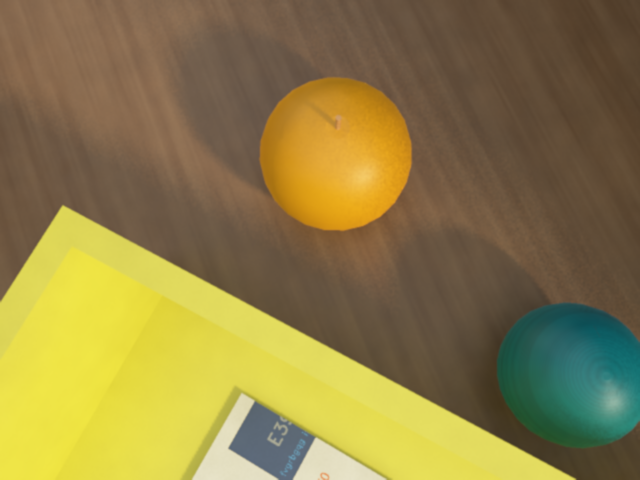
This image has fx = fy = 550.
Question: Using depth, how far is pixel (355, 136) from the ball @ (571, 375)? Answer in centimeters. A rough figure will do. Tell me briefly.
Answer: 14 cm

Question: What's the distance to pixel (83, 78) from the camera position? Answer in centimeters. A rough figure will do. Tell me briefly.
Answer: Looks like 33 cm.

Question: Work out which of the ball @ (571, 375) and pixel (581, 14) is closer to the camera. Tell me briefly.
Answer: The ball @ (571, 375), it seems.

Question: For my depth test, please say which of pixel (355, 136) and pixel (346, 382) is the farther object. Tell me briefly.
Answer: Pixel (355, 136).

Question: From this vantage point, how far off is pixel (553, 61)? Answer in centimeters. A rough figure will do. Tell me briefly.
Answer: Somewhere near 33 cm.

Question: 10 cm — is pixel (357, 459) closer than that to the camera?
Answer: No.

Question: Say the depth of pixel (322, 390). Answer in centimeters. A rough figure will do. Tell me briefly.
Answer: That's 29 cm.

